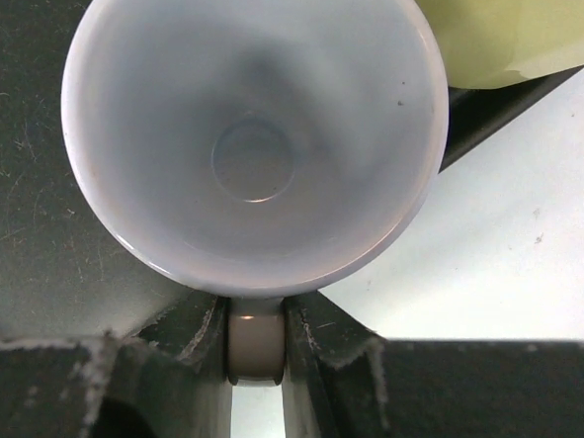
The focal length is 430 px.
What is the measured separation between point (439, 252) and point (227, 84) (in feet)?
0.430

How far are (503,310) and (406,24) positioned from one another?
165mm

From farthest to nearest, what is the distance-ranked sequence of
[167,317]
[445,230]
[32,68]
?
[445,230] > [32,68] > [167,317]

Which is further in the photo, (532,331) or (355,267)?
(532,331)

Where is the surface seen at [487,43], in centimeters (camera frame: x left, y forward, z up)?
(-5.6, 12.7, 5.1)

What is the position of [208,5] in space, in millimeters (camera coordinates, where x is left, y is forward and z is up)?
(21, 104, 53)

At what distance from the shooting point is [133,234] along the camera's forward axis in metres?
0.088

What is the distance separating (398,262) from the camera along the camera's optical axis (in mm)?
204

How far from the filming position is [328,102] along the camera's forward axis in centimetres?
12.5

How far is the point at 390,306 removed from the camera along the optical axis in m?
0.206

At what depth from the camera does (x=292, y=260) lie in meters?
0.099

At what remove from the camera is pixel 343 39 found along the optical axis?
0.360 feet

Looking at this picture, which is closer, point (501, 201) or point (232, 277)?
point (232, 277)

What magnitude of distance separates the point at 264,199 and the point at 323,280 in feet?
0.189

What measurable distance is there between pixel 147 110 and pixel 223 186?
0.141ft

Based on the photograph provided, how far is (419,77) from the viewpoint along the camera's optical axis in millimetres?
98

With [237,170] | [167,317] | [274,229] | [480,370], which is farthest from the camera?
[237,170]

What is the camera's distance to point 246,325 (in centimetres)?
10.0

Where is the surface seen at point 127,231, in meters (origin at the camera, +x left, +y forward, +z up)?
(0.035, 0.088, -0.003)

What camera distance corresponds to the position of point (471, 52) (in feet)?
0.447

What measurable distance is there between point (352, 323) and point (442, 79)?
0.188 feet

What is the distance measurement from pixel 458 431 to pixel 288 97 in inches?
4.63

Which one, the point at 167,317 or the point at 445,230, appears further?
the point at 445,230
